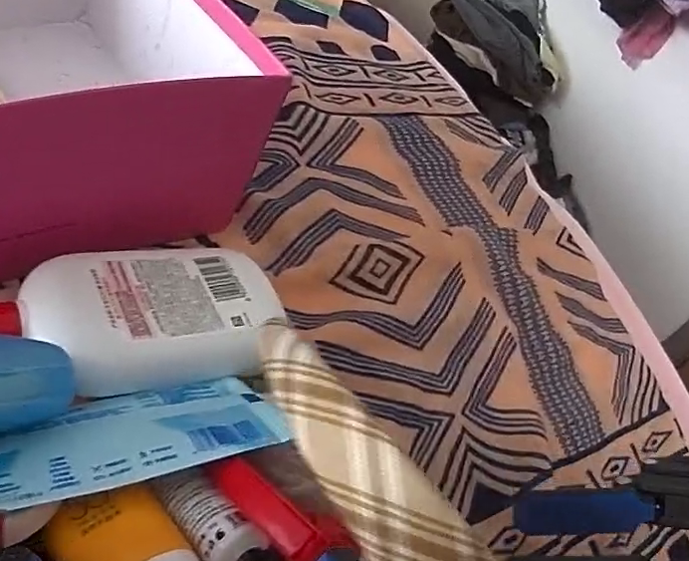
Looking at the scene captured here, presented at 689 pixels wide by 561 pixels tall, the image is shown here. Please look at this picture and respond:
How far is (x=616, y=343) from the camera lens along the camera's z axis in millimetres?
464

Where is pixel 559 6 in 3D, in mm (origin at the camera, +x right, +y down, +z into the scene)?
(639, -779, 1544)

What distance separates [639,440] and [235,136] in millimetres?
346

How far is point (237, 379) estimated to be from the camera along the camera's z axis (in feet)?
0.851

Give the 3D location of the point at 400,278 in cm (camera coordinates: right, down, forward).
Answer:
(3.4, -0.2, 37.3)

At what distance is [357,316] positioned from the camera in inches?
13.31

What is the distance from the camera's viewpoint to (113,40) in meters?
0.401

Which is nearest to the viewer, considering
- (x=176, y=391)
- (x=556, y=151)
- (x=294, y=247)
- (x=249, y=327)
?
(x=176, y=391)

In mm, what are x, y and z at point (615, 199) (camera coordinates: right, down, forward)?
(733, -240, 1530)

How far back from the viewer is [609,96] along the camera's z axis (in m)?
1.485

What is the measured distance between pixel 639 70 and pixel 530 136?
381 millimetres

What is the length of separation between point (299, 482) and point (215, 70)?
0.718 feet

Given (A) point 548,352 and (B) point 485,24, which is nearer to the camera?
(A) point 548,352

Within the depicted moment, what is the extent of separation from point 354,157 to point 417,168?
0.173 ft

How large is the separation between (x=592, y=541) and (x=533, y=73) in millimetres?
1400

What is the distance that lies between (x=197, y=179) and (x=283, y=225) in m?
0.075

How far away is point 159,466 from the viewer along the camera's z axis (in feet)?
0.621

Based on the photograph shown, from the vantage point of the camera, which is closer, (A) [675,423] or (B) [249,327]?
(B) [249,327]

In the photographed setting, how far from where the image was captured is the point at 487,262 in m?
0.424

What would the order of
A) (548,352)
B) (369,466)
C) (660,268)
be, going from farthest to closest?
(660,268) > (548,352) > (369,466)

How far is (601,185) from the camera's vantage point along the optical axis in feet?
5.119

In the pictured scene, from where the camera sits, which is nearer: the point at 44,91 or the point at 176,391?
the point at 176,391

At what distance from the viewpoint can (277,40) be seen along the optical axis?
503 mm
